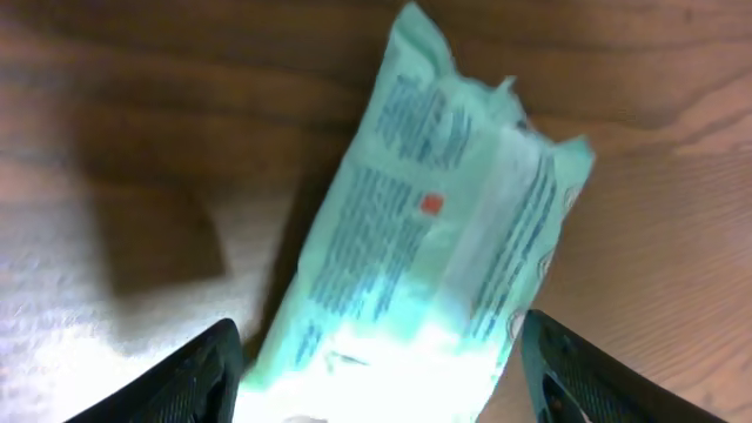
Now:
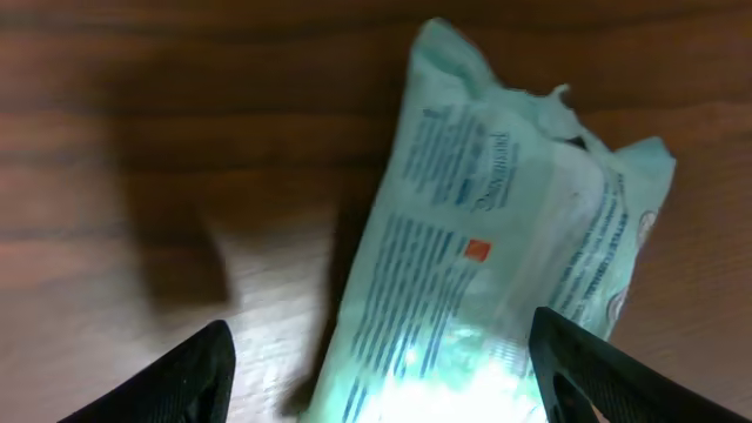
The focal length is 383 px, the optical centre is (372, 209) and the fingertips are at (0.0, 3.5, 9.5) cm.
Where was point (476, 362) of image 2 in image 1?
[424, 312]
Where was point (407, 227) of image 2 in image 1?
[375, 177]
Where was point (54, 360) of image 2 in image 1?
out of view
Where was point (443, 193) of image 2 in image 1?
[408, 149]
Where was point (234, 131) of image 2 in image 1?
[213, 76]
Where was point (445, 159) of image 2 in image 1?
[413, 119]
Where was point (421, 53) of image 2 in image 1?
[398, 30]
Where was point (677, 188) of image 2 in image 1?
[593, 180]
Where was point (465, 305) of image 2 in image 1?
[420, 255]
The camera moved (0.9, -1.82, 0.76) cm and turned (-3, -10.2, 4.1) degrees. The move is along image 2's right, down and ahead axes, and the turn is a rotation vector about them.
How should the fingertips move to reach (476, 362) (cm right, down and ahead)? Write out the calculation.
Match in image 1: (424, 312)
Lens distortion: small
Corrected for the turn = (424, 312) rotated by (3, 10.2, -4.1) degrees = (502, 288)
Parallax in y = 288 − 362 = -74 px
Pixels from centre = 288 − 209 = 79 px
Depth = (focal length × move down − pixels from centre × move ahead) ÷ parallax = (383 × (-1.82) − 79 × 0.76) ÷ (-74) = (-697.06 − 60.04) ÷ (-74) = -757.1 ÷ (-74) = 10.2 cm
Right of the camera = (x − centre x) × depth ÷ focal length = (476 − 372) × 10.2 ÷ 383 = 2.8 cm
Down from the camera = (y − centre y) × depth ÷ focal length = (362 − 209) × 10.2 ÷ 383 = 4.1 cm
Offset = (right, down, depth) − fingertips = (2.8, 4.1, 10.2) − (0.0, 3.5, 9.5) = (2.8, 0.6, 0.7) cm
Between the fingers? maybe
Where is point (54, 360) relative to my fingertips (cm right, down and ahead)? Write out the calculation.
Match in image 1: out of view, so can't triangulate
Estimated depth ≈ 10.1 cm
Right of the camera = (x − centre x) × depth ÷ focal length = (54 − 372) × 10.1 ÷ 383 = -8.4 cm
Down from the camera = (y − centre y) × depth ÷ focal length = (360 − 209) × 10.1 ÷ 383 = 4.0 cm
Offset = (right, down, depth) − fingertips = (-8.4, 4.0, 10.1) − (0.0, 3.5, 9.5) = (-8.4, 0.5, 0.6) cm
Between the fingers? no
